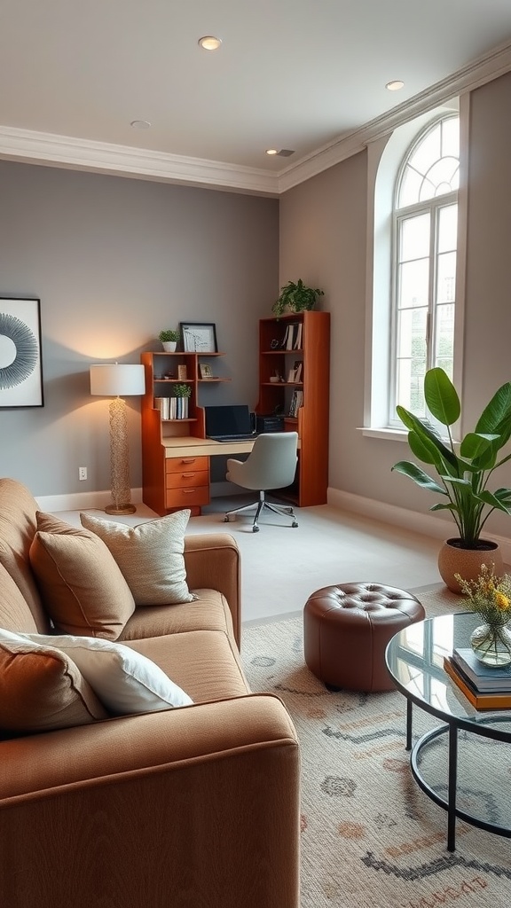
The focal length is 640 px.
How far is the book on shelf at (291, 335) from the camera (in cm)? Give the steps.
Edges: (292, 323), (291, 350)
Physical size ≈ 25.5 cm
Apparent size = √((292 − 291)² + (350 − 323)²) = 27 px
Depth = focal length × physical size ÷ apparent size = 640 × 25.5 ÷ 27 = 604.4 cm
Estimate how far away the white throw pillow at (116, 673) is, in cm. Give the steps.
Edges: (19, 634), (192, 704)
Physical size ≈ 36.5 cm
Apparent size = √((192 − 19)² + (704 − 634)²) = 187 px
Depth = focal length × physical size ÷ apparent size = 640 × 36.5 ÷ 187 = 124.9 cm
